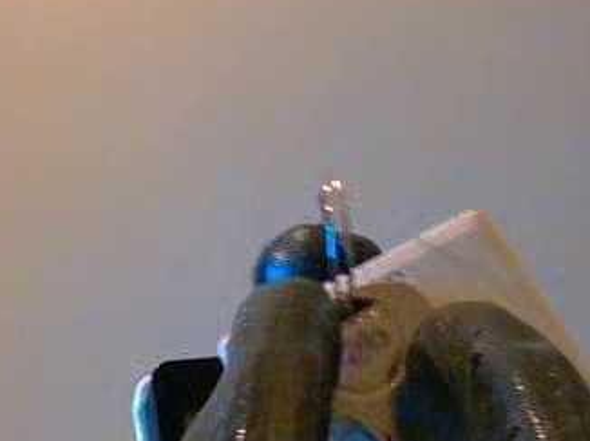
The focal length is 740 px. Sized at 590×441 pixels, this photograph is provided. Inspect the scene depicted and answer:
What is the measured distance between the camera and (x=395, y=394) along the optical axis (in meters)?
0.101

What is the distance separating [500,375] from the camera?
2.86 inches

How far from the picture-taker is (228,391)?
0.071 meters

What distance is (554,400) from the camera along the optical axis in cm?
6.7

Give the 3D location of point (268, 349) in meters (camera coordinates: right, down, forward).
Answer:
(-0.003, 0.013, 0.076)

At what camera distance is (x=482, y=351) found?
0.078 meters

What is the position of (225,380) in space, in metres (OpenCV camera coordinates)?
(-0.007, 0.016, 0.074)

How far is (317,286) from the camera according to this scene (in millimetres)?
92

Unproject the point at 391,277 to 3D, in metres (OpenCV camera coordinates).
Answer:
(0.015, 0.009, 0.111)

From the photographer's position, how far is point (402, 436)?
9.9 centimetres

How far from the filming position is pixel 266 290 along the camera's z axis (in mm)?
91

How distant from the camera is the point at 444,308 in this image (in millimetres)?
92
